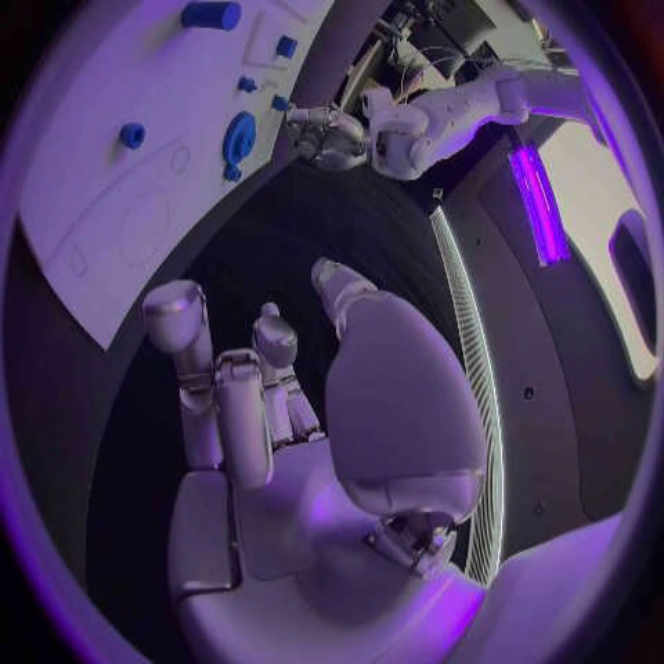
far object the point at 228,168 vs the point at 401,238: the point at 401,238
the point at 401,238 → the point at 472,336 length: 0.98 metres
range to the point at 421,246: 1.75 metres
